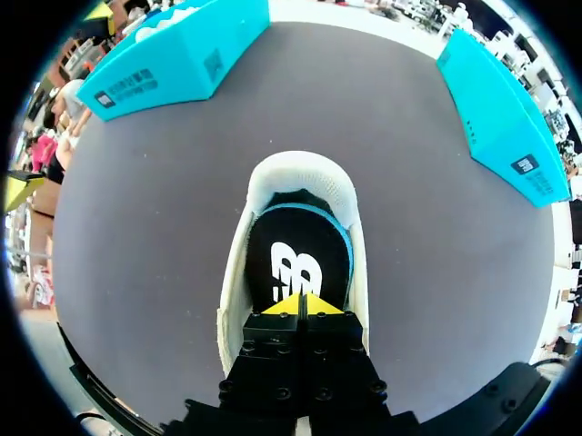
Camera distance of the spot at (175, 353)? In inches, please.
6.1 inches.
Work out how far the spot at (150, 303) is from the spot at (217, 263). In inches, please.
4.7 inches.
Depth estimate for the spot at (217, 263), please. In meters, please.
0.176 meters.
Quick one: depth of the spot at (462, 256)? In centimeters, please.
18.0 centimeters.
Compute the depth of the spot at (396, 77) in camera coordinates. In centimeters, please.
22.7 centimeters.
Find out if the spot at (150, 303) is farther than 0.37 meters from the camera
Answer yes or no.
No.
